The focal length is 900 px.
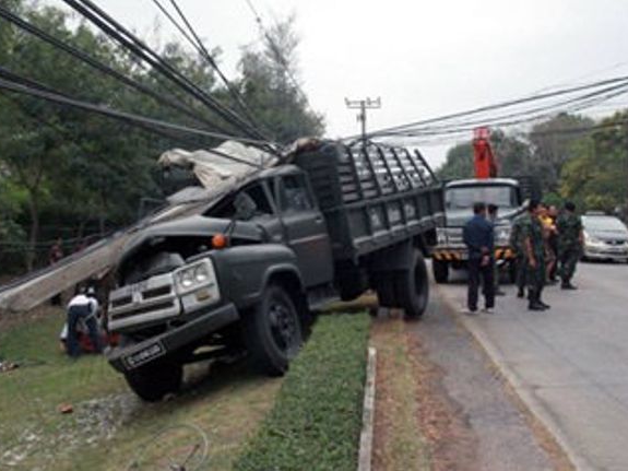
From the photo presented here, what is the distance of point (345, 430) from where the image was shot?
249 inches

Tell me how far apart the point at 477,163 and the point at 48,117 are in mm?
12221

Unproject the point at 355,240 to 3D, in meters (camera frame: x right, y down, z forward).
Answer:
(0.55, 0.07, 11.82)

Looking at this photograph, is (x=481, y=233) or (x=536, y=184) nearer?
(x=481, y=233)

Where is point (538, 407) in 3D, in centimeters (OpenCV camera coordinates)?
(196, 149, 783)

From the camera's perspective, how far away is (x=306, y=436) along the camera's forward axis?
617cm

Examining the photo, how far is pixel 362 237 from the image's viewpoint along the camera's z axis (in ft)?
39.7

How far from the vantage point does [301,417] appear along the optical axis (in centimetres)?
657

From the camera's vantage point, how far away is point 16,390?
507 inches

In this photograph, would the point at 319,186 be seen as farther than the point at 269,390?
Yes

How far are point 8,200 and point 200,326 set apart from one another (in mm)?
15430

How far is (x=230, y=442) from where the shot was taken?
7.30 metres

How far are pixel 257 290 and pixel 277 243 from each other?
3.85 ft

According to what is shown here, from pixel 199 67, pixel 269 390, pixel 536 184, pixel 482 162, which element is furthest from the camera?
pixel 199 67

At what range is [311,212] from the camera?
11383mm

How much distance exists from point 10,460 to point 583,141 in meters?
63.0

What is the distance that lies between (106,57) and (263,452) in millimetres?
23749

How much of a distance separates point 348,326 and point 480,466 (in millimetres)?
4443

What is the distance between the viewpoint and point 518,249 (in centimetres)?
1573

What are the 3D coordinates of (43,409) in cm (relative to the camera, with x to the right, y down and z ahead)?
(-344, 220, 1140)

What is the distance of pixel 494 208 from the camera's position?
56.2 feet

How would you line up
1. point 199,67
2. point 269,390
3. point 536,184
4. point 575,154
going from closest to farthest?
point 269,390 < point 536,184 < point 199,67 < point 575,154

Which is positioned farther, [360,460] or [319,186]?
[319,186]
